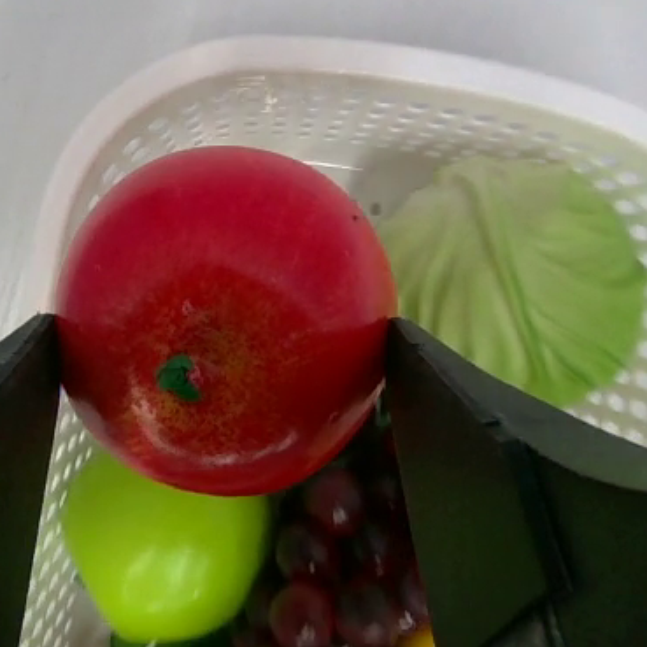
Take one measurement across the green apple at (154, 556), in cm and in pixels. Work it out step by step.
Real span ≈ 6.9 cm
Opposite edges: (64, 530), (251, 584)
Apparent span = sqrt((251 - 64)^2 + (584 - 530)^2) = 195 px
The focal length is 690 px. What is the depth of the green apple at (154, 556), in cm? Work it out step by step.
Depth = focal length * real span / apparent span = 690 * 6.9 / 195 = 24.4 cm
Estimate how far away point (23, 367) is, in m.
0.11
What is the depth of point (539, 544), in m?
0.07
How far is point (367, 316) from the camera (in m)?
0.13
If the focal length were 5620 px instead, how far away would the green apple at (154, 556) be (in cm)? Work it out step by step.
Depth = focal length * real span / apparent span = 5620 * 6.9 / 195 = 198.9 cm
